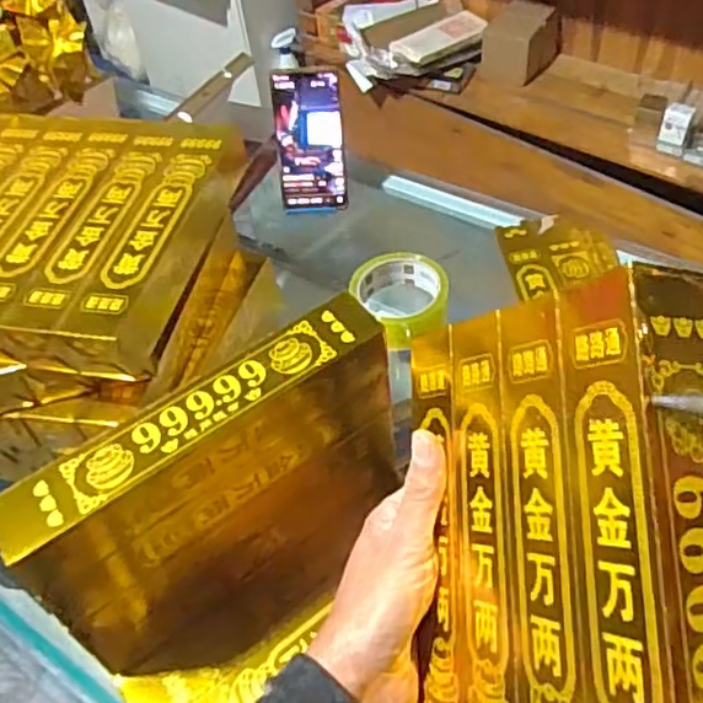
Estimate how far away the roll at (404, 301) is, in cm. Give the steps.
Opposite edges: (377, 256), (430, 331)
Actual size across the view ≈ 9.0 cm
Size in the image = √((430 − 377)² + (331 − 256)²) = 92 px
Focal length ≈ 750 px
Distance from the camera = focal length × actual size ÷ size in the image = 750 × 9.0 ÷ 92 = 73.4 cm
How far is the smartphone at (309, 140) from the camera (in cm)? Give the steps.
Opposite edges: (303, 69), (315, 210)
Actual size across the view ≈ 15.7 cm
Size in the image = √((315 − 303)² + (210 − 69)²) = 142 px
Distance from the camera = focal length × actual size ÷ size in the image = 750 × 15.7 ÷ 142 = 82.9 cm
